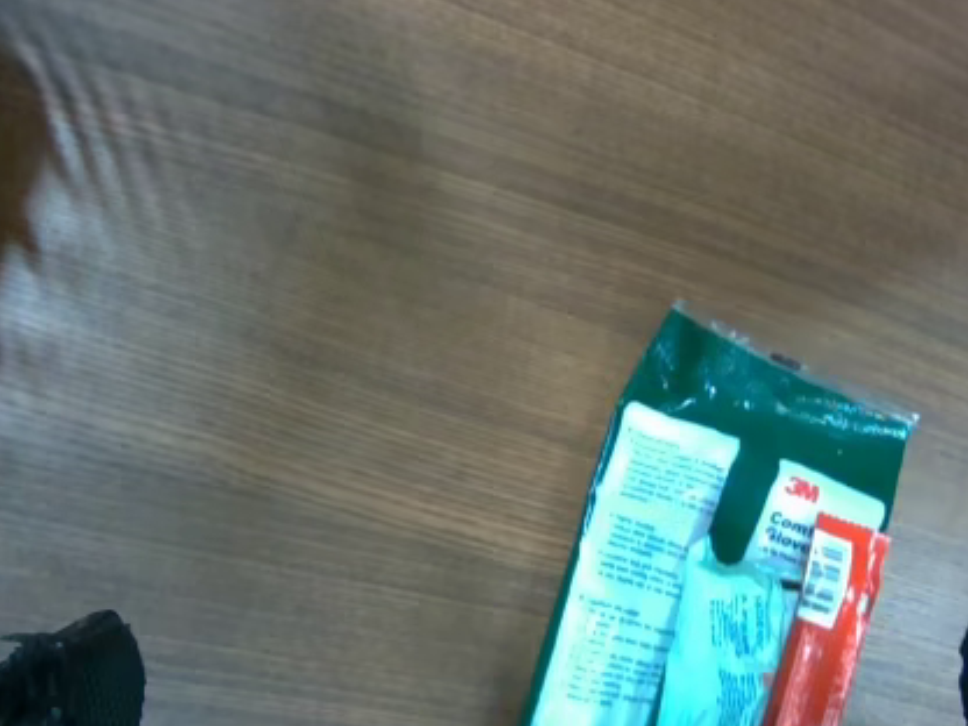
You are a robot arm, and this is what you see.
Scanning the photo from top to bottom, which of the package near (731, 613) or the green packet near (741, 440) would you reach first?

the green packet

Should the gripper head right in the camera's view if it wants to get sideways closer to the package?

yes

If the image is read out row by row starting from the top, is the package reached before the green packet near (741, 440)?

no

If the package were shoved to the right across the picture, would it head toward the middle or the edge?

the edge

